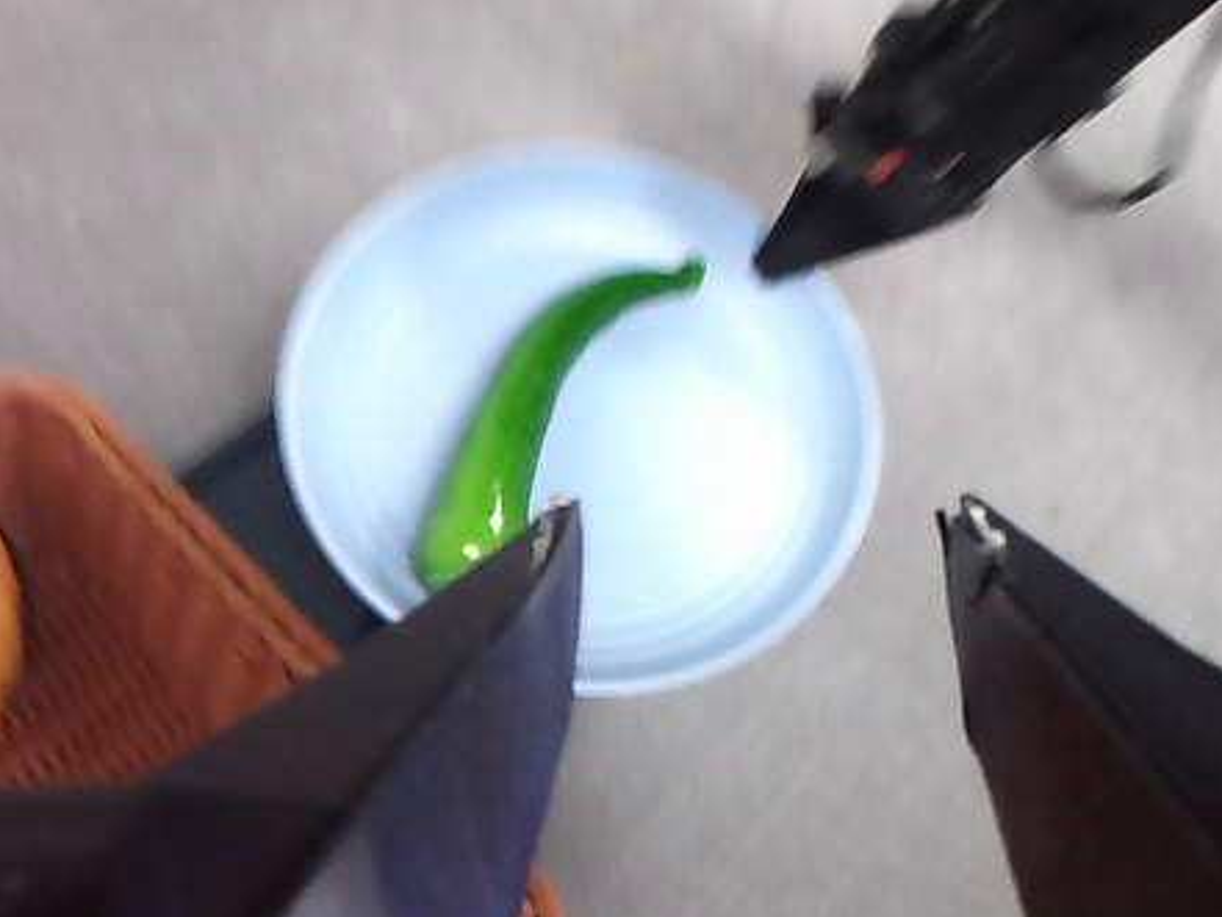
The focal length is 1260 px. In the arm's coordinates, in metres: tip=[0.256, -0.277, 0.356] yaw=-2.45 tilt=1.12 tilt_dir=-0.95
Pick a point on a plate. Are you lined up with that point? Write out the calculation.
Plate: at (721, 480)
Going straight down, the gripper lands: below the picture
Error right in the picture ≈ 0.024 m
Error up in the picture ≈ 0.230 m
Picture right, in the arm's axes = (cos(yaw), sin(yaw)) = (cos(-2.45), sin(-2.45)) = (-0.770, -0.638)
Picture up, in the arm's axes = (-sin(yaw), cos(yaw)) = (0.638, -0.770)
Move = error right × picture right + error up × picture up = 0.024 × (-0.770, -0.638) + 0.230 × (0.638, -0.770) = (0.128, -0.192) m
Target = tip + move = (0.256, -0.277) + (0.128, -0.192) = (0.384, -0.469) m
Length of the move = √(0.128² + (-0.192)²) = 0.231 m
Lined up (within 0.02 m)? 0.231 ≥ 0.02, so no
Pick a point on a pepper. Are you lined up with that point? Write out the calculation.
Pepper: at (530, 414)
Going straight down, the gripper lands: below the picture
Error right in the picture ≈ -0.053 m
Error up in the picture ≈ 0.227 m
Picture right, in the arm's axes = (cos(yaw), sin(yaw)) = (cos(-2.45), sin(-2.45)) = (-0.770, -0.638)
Picture up, in the arm's axes = (-sin(yaw), cos(yaw)) = (0.638, -0.770)
Move = error right × picture right + error up × picture up = -0.053 × (-0.770, -0.638) + 0.227 × (0.638, -0.770) = (0.186, -0.141) m
Target = tip + move = (0.256, -0.277) + (0.186, -0.141) = (0.442, -0.418) m
Length of the move = √(0.186² + (-0.141)²) = 0.233 m
Lined up (within 0.02 m)? 0.233 ≥ 0.02, so no
